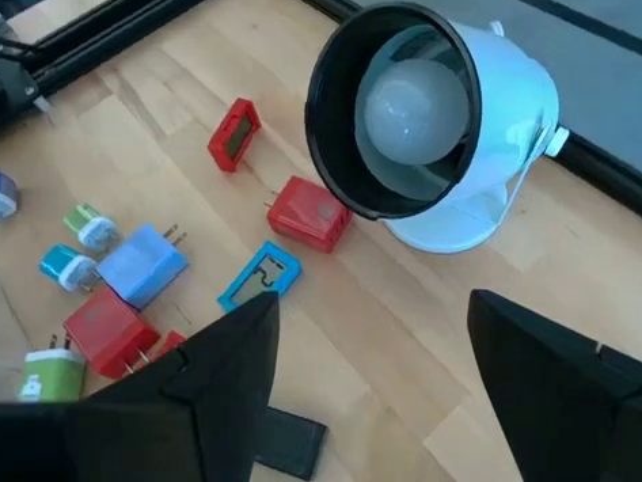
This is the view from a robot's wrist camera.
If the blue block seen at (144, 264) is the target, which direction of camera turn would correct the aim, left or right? left
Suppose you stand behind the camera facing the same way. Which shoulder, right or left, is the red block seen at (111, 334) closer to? left
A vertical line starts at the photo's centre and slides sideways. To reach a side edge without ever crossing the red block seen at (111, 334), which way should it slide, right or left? right
